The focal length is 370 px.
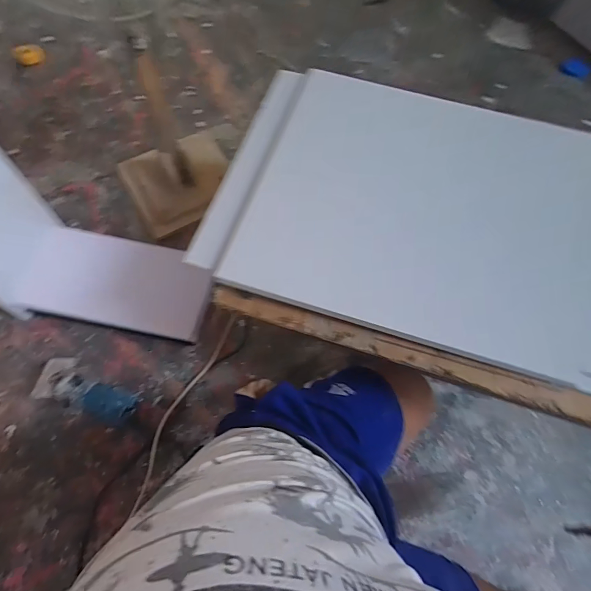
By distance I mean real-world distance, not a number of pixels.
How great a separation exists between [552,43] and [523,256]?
133.1 centimetres

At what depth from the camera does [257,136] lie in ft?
2.285

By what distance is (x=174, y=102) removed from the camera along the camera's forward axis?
1349mm

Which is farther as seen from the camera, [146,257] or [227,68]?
[227,68]

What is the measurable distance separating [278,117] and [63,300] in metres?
0.758

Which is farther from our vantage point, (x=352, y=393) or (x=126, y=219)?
(x=126, y=219)

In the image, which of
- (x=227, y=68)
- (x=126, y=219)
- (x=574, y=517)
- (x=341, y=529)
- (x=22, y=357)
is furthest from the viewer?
(x=227, y=68)

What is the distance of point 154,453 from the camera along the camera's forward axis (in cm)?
83.8

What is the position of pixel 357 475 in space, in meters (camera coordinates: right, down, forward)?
(0.089, 0.256, 0.526)

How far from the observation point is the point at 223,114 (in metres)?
1.323

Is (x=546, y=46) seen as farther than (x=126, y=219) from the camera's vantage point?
Yes

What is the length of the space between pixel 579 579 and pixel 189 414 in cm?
86.9

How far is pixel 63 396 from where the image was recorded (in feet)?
2.721

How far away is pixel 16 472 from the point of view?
2.775 ft

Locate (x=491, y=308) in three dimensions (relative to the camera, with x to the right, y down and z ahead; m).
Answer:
(0.386, 0.027, 0.727)

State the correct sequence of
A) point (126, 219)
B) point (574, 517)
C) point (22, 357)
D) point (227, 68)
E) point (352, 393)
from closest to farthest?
point (352, 393) → point (574, 517) → point (22, 357) → point (126, 219) → point (227, 68)

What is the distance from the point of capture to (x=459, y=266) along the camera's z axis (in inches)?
30.35

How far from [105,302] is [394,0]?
1630 millimetres

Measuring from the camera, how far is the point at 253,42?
1.501m

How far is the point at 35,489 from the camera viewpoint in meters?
0.830

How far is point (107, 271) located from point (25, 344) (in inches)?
11.32

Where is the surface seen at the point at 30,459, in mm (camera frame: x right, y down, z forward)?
(-616, 382, 859)

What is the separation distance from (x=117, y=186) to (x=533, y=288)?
1.182 metres
